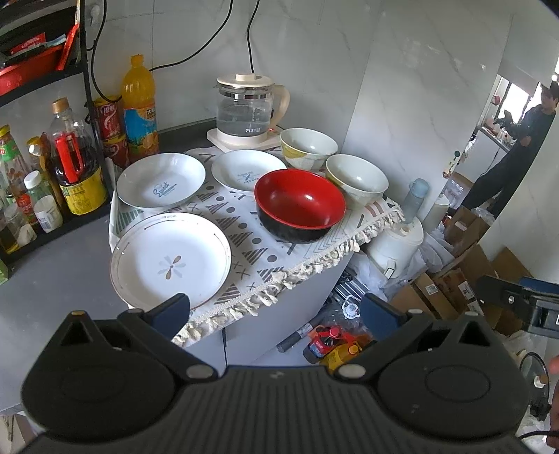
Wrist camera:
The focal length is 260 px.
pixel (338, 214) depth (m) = 0.454
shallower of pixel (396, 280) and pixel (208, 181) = pixel (208, 181)
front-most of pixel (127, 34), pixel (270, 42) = pixel (127, 34)
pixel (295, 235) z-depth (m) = 0.431
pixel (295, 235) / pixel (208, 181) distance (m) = 0.267
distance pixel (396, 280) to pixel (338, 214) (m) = 0.757
